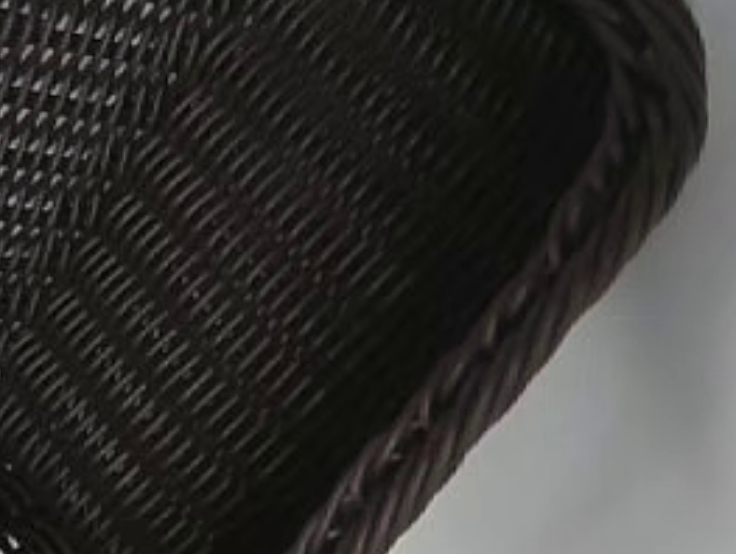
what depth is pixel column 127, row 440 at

43 centimetres.

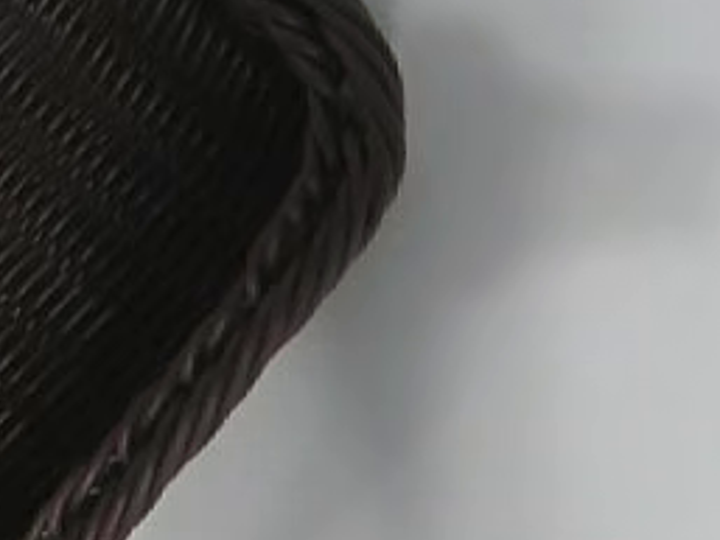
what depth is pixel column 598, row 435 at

33 centimetres.

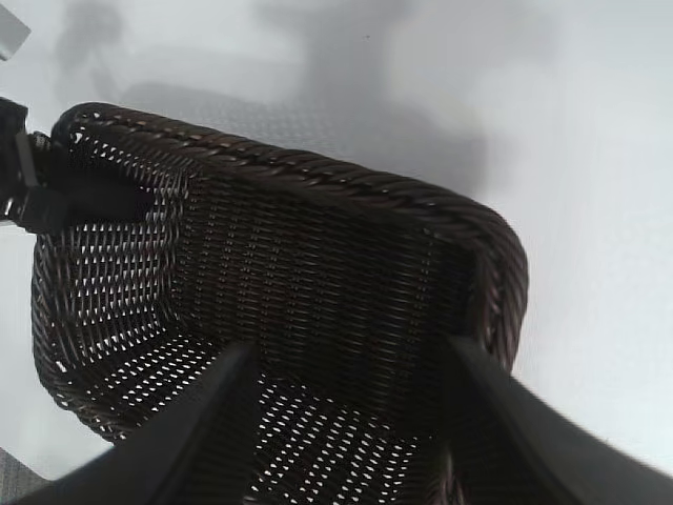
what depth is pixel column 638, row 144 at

29 centimetres.

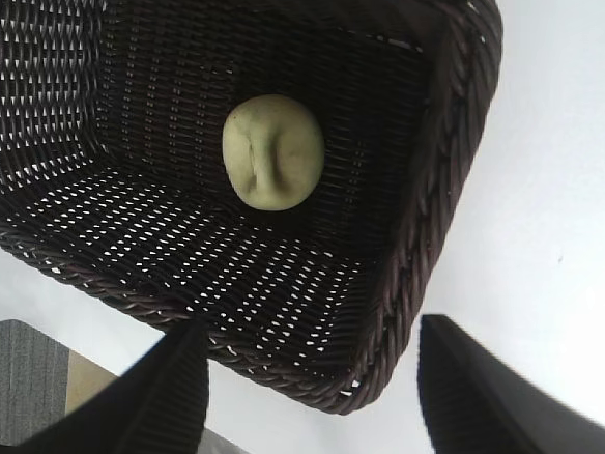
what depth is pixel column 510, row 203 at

29 centimetres.

